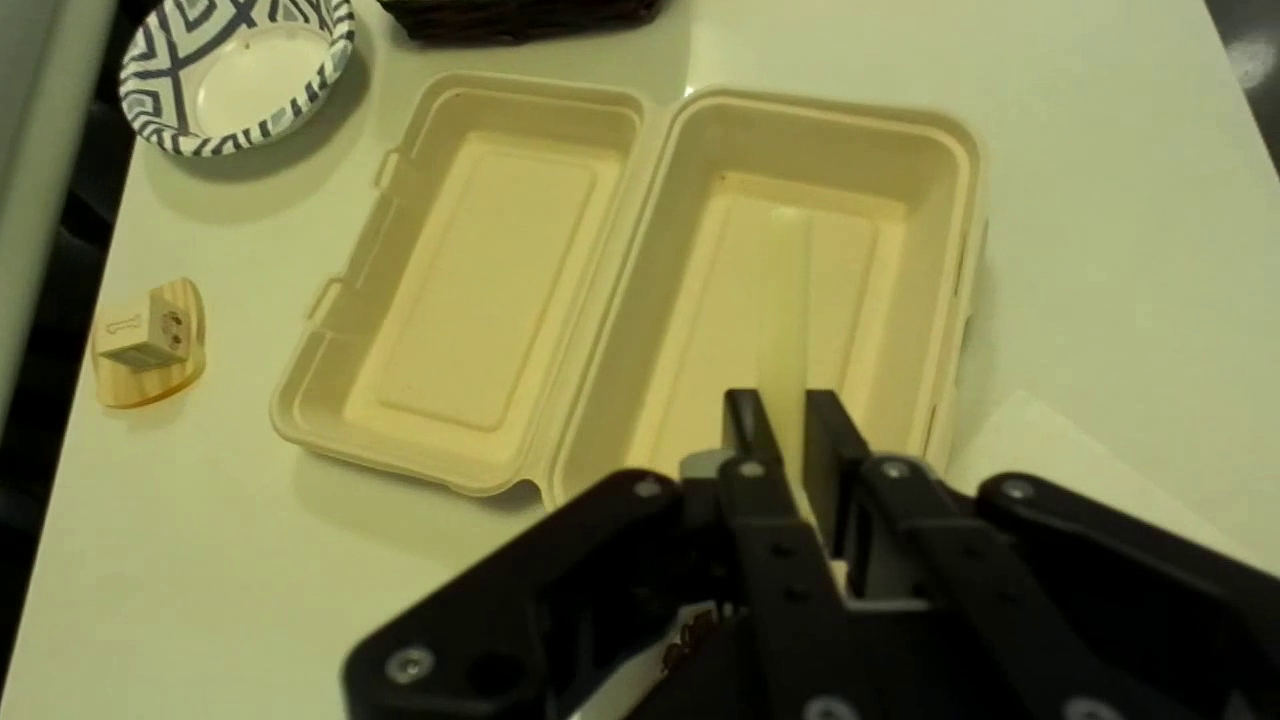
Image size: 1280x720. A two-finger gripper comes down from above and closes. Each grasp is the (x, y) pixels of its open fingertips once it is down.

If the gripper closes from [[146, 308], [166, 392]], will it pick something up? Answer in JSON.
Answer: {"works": true}

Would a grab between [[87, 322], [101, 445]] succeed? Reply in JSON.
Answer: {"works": false, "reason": "slips"}

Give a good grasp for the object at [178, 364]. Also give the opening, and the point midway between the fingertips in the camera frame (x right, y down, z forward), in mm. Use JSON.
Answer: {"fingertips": [[76, 375], [210, 313]], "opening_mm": 83, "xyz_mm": [-284, -10, 417]}

